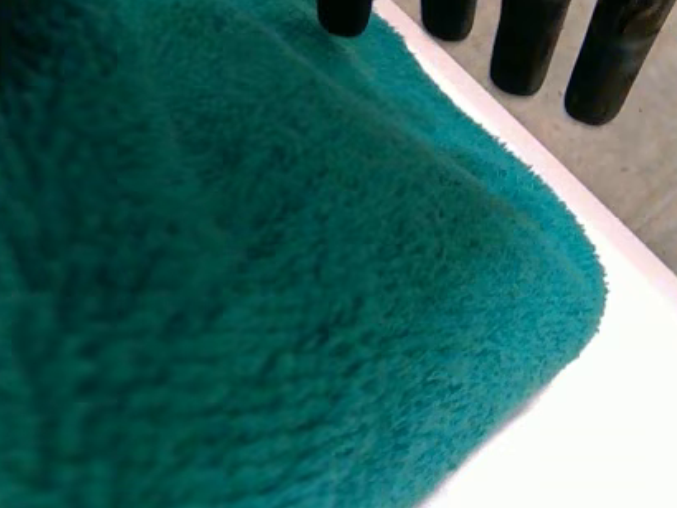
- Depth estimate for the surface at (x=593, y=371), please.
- 0.266 metres.
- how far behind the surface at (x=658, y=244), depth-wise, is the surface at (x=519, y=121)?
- 0.095 metres.
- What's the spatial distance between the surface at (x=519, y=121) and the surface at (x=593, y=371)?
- 0.507 metres.
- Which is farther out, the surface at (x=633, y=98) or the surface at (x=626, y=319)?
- The surface at (x=633, y=98).
